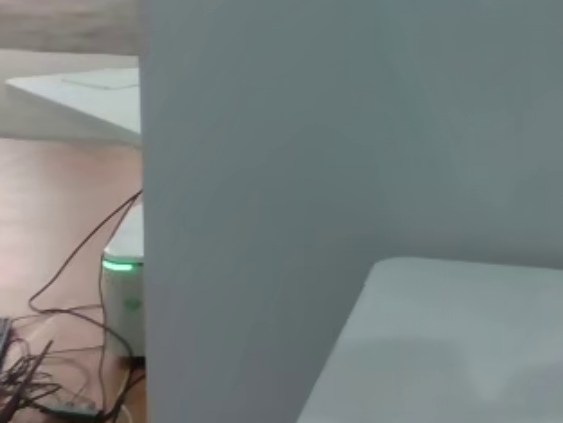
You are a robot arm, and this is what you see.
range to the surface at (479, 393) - 60 cm
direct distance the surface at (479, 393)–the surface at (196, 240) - 30 cm
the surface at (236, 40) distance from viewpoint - 77 cm
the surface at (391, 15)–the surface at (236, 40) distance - 11 cm
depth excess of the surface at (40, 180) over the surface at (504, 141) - 270 cm
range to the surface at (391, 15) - 74 cm
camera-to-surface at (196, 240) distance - 82 cm
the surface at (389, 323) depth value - 68 cm
